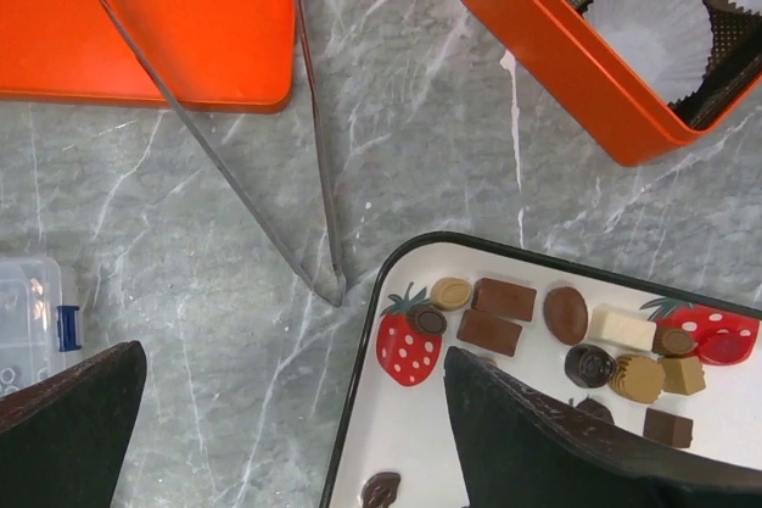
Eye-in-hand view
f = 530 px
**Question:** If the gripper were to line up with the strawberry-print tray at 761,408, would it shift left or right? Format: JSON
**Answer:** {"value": "right"}

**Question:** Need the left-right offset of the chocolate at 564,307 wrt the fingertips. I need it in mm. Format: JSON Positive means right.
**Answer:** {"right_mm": 161}

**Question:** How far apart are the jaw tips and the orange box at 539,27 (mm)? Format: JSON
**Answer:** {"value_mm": 278}

